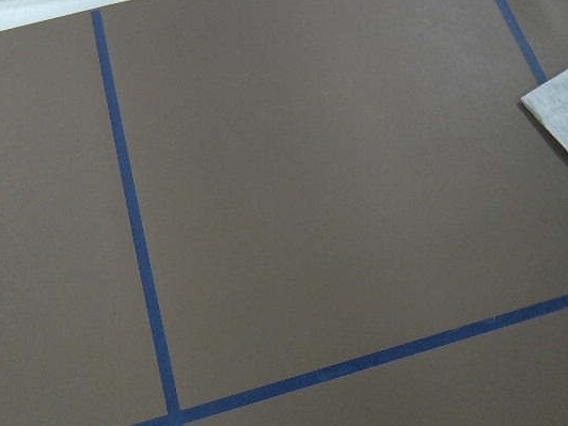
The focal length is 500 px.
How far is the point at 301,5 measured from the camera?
0.504 m

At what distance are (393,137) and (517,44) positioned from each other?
0.163m

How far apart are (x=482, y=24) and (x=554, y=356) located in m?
0.319

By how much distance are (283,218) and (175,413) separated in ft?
0.597

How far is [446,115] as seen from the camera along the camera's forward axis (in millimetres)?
467

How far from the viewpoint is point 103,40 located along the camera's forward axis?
49.4cm

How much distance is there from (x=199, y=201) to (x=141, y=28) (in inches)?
7.72

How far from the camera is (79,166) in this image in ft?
1.495

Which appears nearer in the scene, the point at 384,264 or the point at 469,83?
the point at 384,264

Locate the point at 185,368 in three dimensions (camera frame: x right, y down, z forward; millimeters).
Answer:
(-80, 127, 405)

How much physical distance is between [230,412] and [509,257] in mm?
267

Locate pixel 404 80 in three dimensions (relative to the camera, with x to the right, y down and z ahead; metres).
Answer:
(0.116, -0.128, 0.478)

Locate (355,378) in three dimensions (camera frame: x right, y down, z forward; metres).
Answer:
(0.057, 0.133, 0.402)

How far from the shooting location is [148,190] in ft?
1.471

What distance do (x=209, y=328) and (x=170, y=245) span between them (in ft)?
0.263

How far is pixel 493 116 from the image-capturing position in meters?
0.467

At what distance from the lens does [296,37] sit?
493 millimetres

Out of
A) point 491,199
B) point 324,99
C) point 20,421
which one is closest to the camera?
point 20,421

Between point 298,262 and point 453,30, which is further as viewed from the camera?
point 453,30

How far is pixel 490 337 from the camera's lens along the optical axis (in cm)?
41.0

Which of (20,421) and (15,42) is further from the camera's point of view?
(15,42)

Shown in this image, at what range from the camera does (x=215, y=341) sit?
1.350 feet

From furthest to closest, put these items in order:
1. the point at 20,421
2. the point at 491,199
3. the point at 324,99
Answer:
the point at 324,99, the point at 491,199, the point at 20,421
